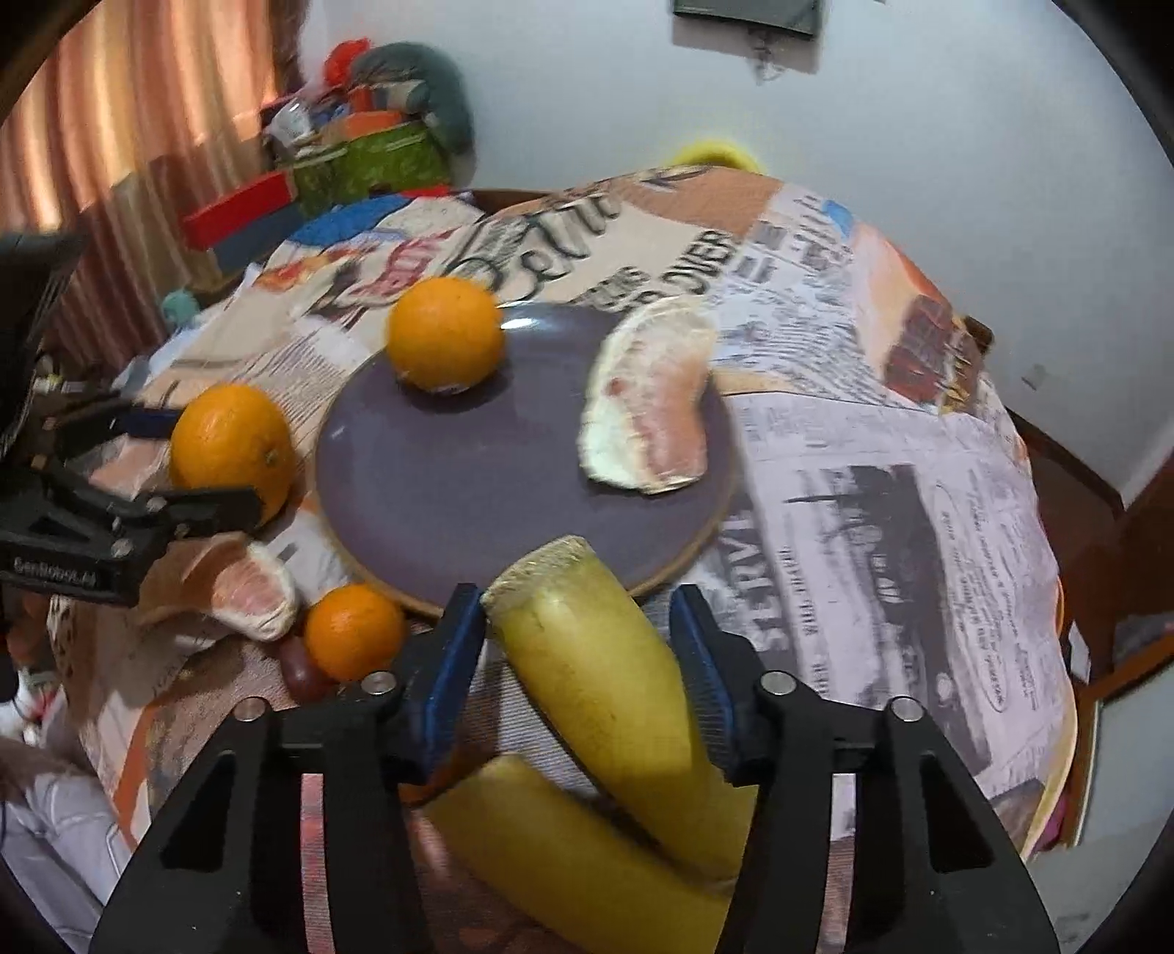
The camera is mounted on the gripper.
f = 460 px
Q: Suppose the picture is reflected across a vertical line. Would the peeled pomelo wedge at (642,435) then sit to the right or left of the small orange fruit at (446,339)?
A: left
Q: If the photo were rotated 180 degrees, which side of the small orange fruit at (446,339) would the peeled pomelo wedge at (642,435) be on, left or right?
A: left
